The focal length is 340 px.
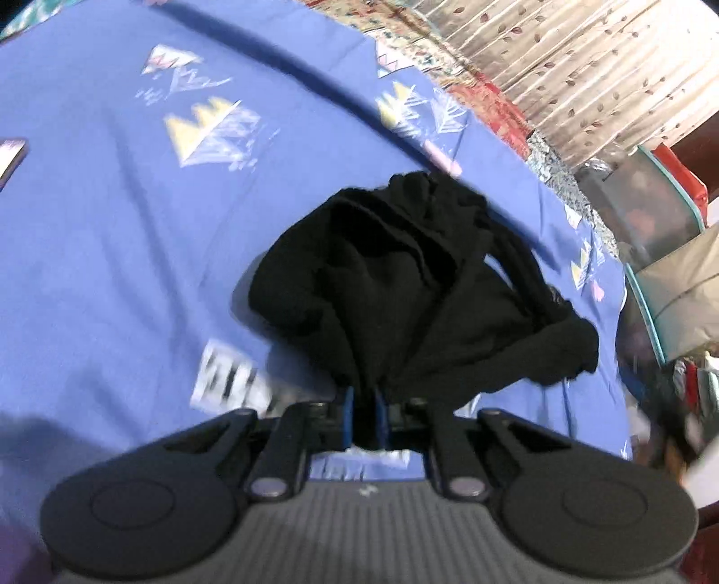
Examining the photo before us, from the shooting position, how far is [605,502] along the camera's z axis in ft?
0.148

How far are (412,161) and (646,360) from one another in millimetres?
843

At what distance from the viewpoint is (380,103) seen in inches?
18.58

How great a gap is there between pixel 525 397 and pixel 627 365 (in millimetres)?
688

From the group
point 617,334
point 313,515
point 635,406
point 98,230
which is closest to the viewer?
point 313,515

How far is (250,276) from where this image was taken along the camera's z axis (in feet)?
0.759

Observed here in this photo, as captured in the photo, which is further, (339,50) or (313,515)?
(339,50)

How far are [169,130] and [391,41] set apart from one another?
0.503m

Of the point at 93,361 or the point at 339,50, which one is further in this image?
the point at 339,50

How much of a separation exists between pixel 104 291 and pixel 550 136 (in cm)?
161.0

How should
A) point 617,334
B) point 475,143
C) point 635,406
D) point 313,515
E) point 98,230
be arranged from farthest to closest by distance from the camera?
point 617,334
point 635,406
point 475,143
point 98,230
point 313,515

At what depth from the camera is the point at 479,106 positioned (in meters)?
0.596

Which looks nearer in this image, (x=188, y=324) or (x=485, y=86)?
(x=188, y=324)

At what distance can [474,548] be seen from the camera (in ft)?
0.140

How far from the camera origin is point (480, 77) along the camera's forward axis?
30.42 inches

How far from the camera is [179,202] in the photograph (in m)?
0.217

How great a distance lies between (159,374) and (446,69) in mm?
811

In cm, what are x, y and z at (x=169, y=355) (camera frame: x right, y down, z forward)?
(-11.7, 2.7, 17.2)

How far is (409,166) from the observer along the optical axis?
492mm

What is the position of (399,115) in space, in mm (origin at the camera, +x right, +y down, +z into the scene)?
(52, -320, 488)

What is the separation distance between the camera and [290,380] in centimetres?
21.5

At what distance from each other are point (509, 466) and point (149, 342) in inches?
7.48

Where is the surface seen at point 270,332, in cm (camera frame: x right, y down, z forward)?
(-6.6, 1.6, 22.2)
